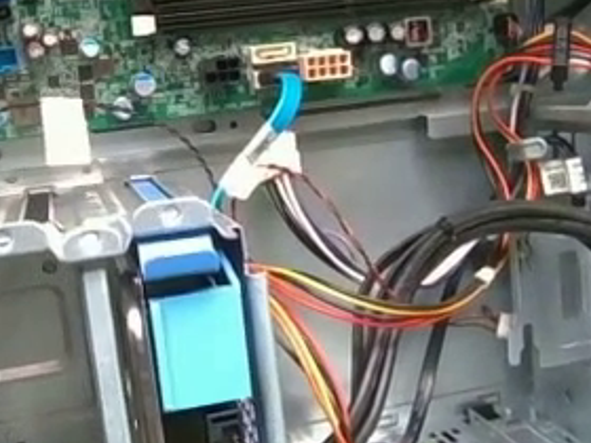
How much distance separates the camera from pixel (x=174, y=226) (centimetres)? Number only. -> 18.1
How far is pixel (x=387, y=180) away from the disk near (x=193, y=330) (centimetres)? Number only. -> 19.1
Could you estimate how far the disk near (x=193, y=330) is from the camera (centimetres)? Number only. -> 18.8
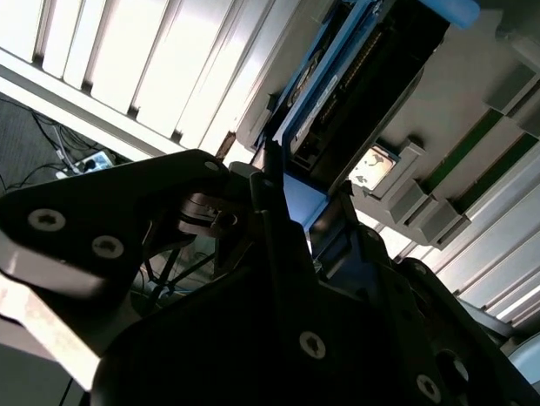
How much distance separates the camera from pixel (x=475, y=179) (centimetres)? Number only. -> 28.0
How far is pixel (x=428, y=202) away from pixel (x=475, y=179) (centimetres)? Number only. -> 4.7
Could you estimate how far pixel (x=428, y=279) is from the camera (centimetres)? Number only. -> 11.6
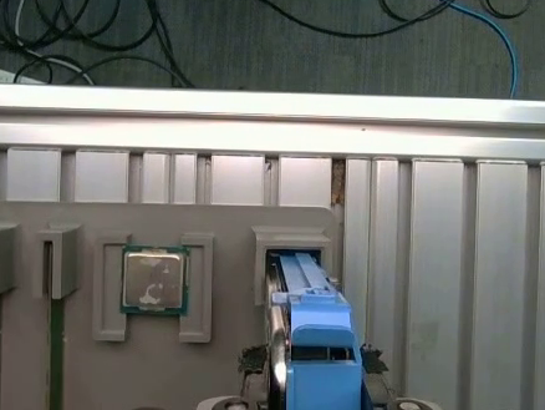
How much distance separates the camera from the disk near (x=314, y=337) (centimetres)? Number only. -> 13.1
How far is the processor chip near (x=154, y=281) away from the disk near (x=314, y=337) (centimetres)? Number only. -> 15.8
Could you estimate how far pixel (x=214, y=72) is from the camera (centimetres)? Number only. -> 109.8
